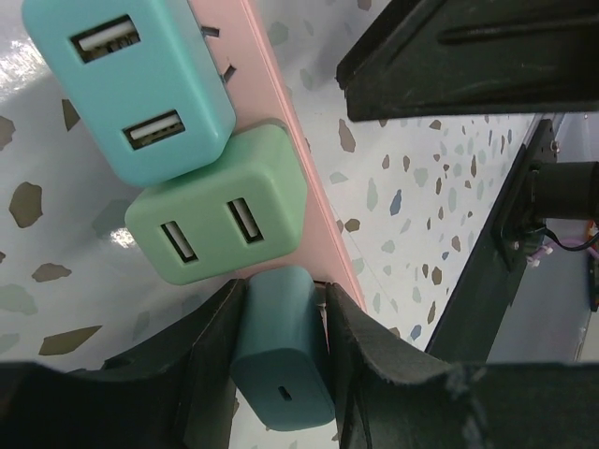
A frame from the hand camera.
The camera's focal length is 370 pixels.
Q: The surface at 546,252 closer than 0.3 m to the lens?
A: nope
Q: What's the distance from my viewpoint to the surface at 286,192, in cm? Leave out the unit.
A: 9.0
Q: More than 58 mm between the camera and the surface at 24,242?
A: yep
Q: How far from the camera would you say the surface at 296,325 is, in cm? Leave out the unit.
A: 11.3
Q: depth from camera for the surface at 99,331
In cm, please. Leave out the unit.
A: 13.0
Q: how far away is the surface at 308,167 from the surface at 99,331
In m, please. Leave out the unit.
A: 0.095
